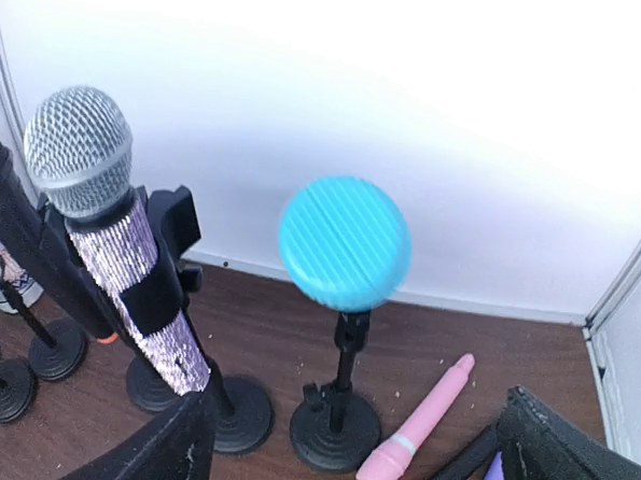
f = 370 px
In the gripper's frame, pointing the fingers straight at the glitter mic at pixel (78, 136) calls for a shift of 10.3 cm left and 7.2 cm up.
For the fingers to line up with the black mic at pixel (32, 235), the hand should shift 22.3 cm left.
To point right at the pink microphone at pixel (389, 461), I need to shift 4.2 cm right and 30.0 cm down.
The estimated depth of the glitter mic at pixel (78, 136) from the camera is 10.8 cm.
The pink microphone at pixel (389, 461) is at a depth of 34.6 cm.
